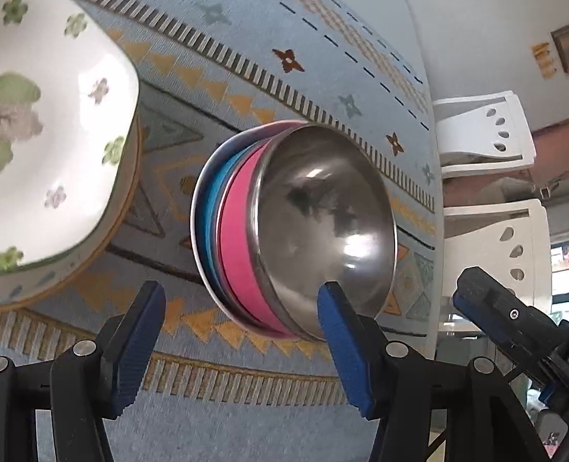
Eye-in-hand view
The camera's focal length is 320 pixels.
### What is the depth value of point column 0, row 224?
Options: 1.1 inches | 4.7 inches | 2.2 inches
4.7 inches

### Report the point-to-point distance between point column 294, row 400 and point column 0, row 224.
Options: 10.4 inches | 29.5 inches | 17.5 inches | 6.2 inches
10.4 inches

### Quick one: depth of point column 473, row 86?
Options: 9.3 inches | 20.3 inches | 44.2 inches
44.2 inches

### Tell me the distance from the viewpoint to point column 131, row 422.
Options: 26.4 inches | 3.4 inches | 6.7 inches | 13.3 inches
6.7 inches

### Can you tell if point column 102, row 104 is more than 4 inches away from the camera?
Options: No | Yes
Yes

